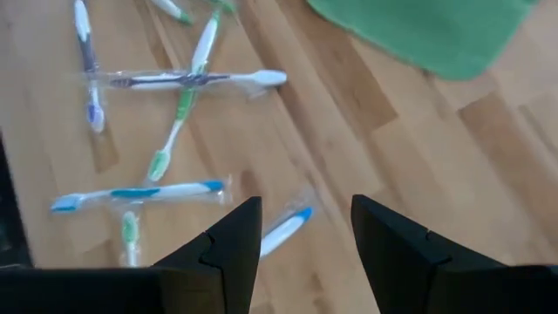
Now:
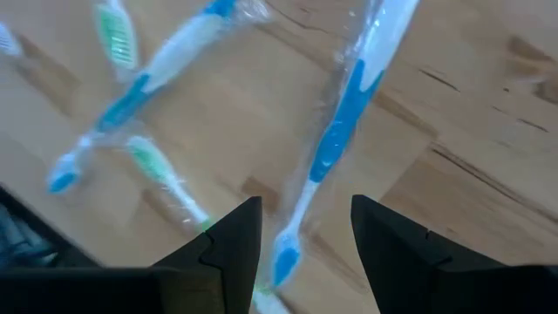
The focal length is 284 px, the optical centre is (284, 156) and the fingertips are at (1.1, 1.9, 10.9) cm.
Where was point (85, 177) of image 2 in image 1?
[79, 213]
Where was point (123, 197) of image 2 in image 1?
[93, 237]
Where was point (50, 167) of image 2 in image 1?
[60, 192]
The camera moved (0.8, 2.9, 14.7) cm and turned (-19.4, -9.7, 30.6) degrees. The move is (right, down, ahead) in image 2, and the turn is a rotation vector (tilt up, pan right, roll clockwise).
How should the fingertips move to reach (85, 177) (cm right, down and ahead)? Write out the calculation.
Match in image 1: (79, 213)
Lens distortion: small
Without the rotation = (79, 213) rotated by (19.4, 9.7, -30.6) degrees = (177, 191)
Disparity in x = 177 - 85 = 92 px
Pixels from centre = 177 - 284 = -107 px
Depth = (focal length · move right - pixels from centre · move ahead) / disparity = (284 · 0.8 - (-107) · 14.7) / 92 = (227.2 - (-1572.9)) / 92 = 1800.1 / 92 = 19.6 cm
Right of the camera ≈ -13.9 cm
Down from the camera ≈ 1.5 cm
Offset = (right, down, depth) - fingertips = (-13.9, 1.5, 19.6) - (1.1, 1.9, 10.9) = (-15.0, -0.4, 8.7) cm
Would the fingertips close on that exact spot? no
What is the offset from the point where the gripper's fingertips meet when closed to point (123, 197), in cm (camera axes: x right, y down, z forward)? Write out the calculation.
Match in image 1: (93, 237)
Lens distortion: small
Without the rotation = (93, 237) rotated by (19.4, 9.7, -30.6) degrees = (199, 201)
Disparity in x = 199 - 123 = 76 px
Pixels from centre = 199 - 284 = -85 px
Depth = (focal length · move right - pixels from centre · move ahead) / disparity = (284 · 0.8 - (-85) · 14.7) / 76 = (227.2 - (-1249.5)) / 76 = 1476.7 / 76 = 19.4 cm
Right of the camera ≈ -11.1 cm
Down from the camera ≈ 2.9 cm
Offset = (right, down, depth) - fingertips = (-11.1, 2.9, 19.4) - (1.1, 1.9, 10.9) = (-12.2, 1.0, 8.5) cm
Would the fingertips close on that exact spot? no
